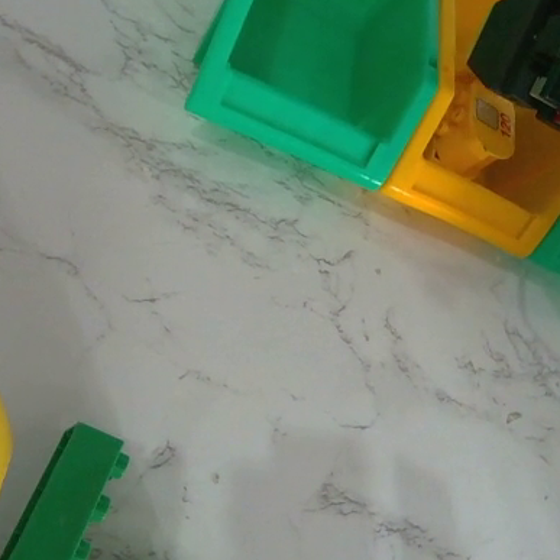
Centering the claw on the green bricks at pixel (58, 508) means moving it 3.2 in to the left and 4.1 in down.
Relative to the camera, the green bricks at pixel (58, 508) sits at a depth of 7.7 in.
